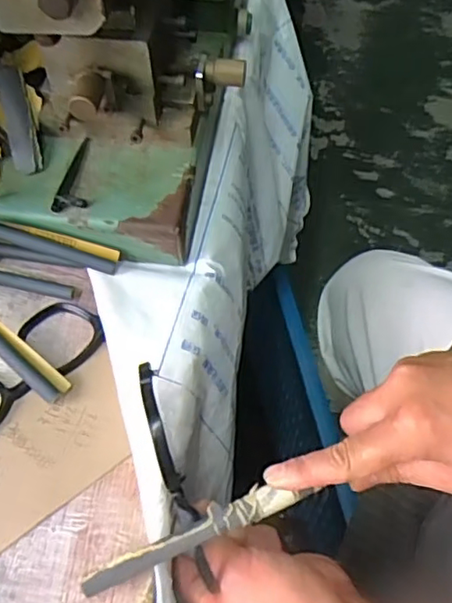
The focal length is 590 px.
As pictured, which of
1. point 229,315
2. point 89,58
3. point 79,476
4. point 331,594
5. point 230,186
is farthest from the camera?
point 230,186

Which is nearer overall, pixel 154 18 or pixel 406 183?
pixel 154 18

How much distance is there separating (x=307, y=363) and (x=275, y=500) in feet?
1.53

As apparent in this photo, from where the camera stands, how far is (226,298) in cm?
42.1

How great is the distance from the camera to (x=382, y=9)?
1880 millimetres

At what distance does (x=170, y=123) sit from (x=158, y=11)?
0.07m

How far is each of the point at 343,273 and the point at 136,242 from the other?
12.87 inches

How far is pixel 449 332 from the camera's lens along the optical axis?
1.849ft

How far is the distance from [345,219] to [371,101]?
0.46 metres

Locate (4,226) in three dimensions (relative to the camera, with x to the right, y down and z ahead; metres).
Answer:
(-0.148, -0.050, 0.395)

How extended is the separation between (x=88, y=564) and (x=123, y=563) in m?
0.04

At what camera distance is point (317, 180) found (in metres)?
1.45

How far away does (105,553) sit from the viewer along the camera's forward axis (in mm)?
318

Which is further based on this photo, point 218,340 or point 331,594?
point 218,340

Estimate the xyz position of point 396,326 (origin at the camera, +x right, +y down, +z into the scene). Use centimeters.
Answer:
(16.7, 2.5, 58.3)

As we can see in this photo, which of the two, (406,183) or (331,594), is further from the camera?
(406,183)

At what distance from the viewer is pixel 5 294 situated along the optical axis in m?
0.41

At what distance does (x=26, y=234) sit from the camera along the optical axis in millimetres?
396

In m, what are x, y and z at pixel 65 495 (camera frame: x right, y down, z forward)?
(-0.091, 0.110, 0.334)

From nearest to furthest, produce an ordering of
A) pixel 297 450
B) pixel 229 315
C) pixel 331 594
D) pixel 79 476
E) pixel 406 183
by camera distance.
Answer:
pixel 331 594, pixel 79 476, pixel 229 315, pixel 297 450, pixel 406 183

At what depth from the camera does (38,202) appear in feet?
1.31

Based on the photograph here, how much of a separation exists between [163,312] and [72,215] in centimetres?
8.9

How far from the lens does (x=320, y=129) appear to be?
1.57m
